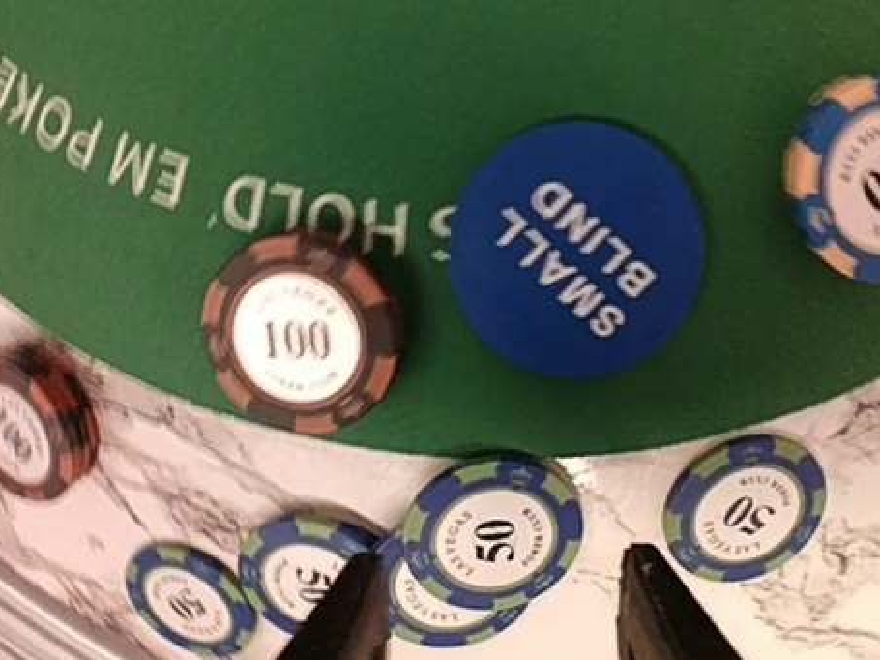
the blue button offset from fingertips (inches)	right 0.6, then up 1.4, then forward 1.9
